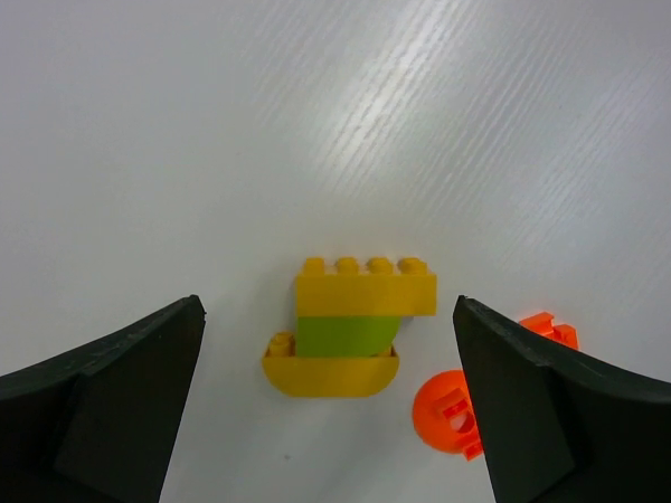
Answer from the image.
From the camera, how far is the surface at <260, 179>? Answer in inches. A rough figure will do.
Approximately 9 in
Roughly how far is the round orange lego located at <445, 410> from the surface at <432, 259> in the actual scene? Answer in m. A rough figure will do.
Approximately 0.08 m
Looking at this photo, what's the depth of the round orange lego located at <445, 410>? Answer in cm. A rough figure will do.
Approximately 22 cm
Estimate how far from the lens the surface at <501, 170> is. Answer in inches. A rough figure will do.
Approximately 9 in
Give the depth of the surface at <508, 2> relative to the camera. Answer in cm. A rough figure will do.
Approximately 21 cm
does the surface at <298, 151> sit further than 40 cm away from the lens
Nope
